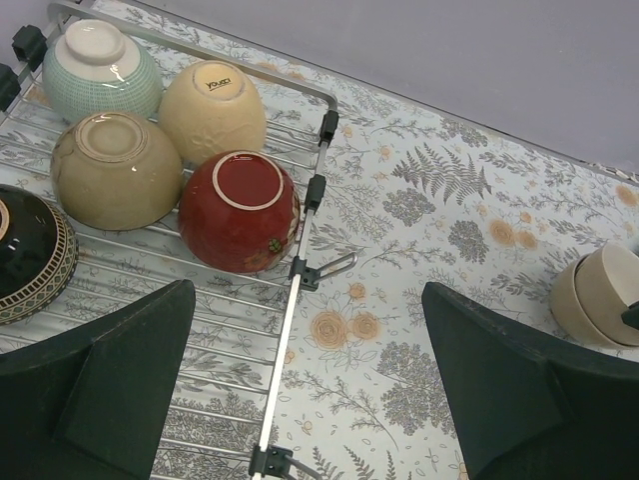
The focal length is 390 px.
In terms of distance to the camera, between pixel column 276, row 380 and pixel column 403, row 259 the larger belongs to pixel column 403, row 259.
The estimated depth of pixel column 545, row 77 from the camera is 0.553 m.
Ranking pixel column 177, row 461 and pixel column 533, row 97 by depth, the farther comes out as pixel column 533, row 97.
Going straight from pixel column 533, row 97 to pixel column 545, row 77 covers 0.035 m.
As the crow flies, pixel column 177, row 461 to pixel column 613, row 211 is 0.693 m.
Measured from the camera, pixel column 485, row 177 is 0.562 m away.
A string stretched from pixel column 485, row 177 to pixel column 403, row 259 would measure 0.207 m.
